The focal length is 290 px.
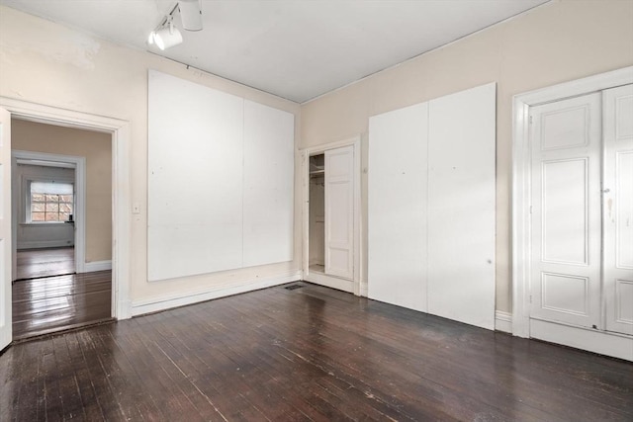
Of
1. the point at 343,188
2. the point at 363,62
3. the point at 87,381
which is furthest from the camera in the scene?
the point at 343,188

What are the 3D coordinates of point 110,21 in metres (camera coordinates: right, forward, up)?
(-2.07, 2.91, 1.91)

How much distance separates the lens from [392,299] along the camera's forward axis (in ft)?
12.5

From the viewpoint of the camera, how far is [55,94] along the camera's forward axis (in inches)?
115

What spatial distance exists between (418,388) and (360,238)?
2.41 m

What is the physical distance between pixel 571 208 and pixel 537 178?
0.37 meters

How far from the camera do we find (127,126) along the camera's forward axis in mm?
3330

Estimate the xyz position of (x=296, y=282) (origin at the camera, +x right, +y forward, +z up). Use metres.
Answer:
(-0.35, 5.05, -1.24)

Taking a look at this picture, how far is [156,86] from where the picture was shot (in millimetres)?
3520

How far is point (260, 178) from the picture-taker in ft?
15.1

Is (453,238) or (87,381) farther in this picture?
(453,238)

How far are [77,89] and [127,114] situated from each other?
469 mm

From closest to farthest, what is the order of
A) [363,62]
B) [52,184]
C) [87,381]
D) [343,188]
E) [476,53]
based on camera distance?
1. [87,381]
2. [476,53]
3. [363,62]
4. [343,188]
5. [52,184]

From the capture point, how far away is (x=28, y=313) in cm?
340

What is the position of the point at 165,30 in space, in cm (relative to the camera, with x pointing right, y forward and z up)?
(-149, 286, 179)

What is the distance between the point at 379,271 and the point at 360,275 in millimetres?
379

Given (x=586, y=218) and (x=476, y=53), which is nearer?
(x=586, y=218)

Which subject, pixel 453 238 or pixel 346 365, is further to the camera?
pixel 453 238

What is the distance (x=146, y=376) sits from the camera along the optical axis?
215cm

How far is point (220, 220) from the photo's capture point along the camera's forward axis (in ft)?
13.5

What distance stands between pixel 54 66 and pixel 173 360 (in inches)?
122

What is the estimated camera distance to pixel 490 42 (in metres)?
3.04

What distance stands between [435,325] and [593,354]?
1.26 m
